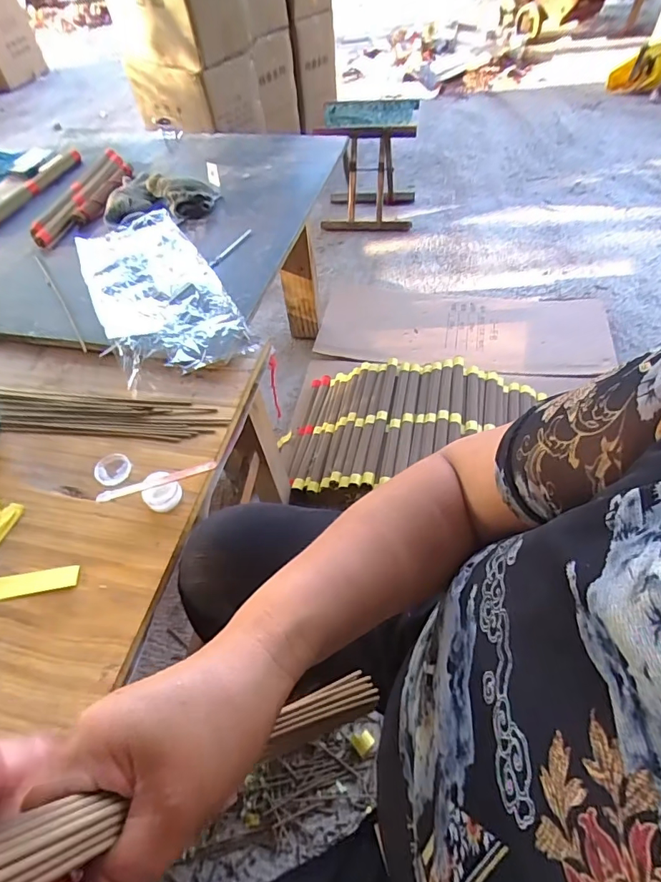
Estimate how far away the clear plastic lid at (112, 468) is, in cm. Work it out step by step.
Edges: (93, 470), (131, 470)
Physical span ~ 4.2 cm
Apparent span = 131 - 93 = 38 px
Focal length ~ 470 px
Depth = focal length * physical span / apparent span = 470 * 4.2 / 38 = 51.9 cm
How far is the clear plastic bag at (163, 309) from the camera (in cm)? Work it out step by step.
Edges: (143, 214), (198, 370)
Physical span ~ 24.7 cm
Apparent span = sqrt((198 - 143)**2 + (370 - 214)**2) = 165 px
Depth = focal length * physical span / apparent span = 470 * 24.7 / 165 = 70.4 cm
